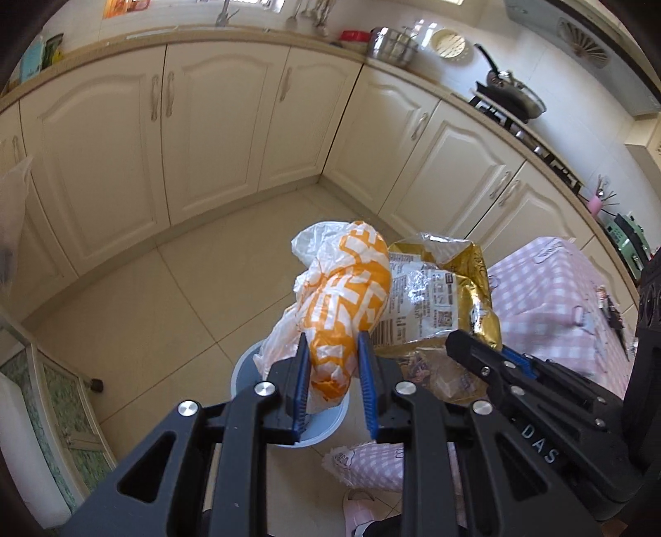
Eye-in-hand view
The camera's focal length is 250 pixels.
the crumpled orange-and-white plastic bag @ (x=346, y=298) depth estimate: 131 millimeters.
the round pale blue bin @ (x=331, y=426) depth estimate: 467 millimeters.
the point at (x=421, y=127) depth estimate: 896 millimeters.
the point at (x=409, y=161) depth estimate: 1021 millimeters.
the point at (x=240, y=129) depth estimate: 765 millimeters.
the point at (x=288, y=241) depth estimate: 1093 millimeters.
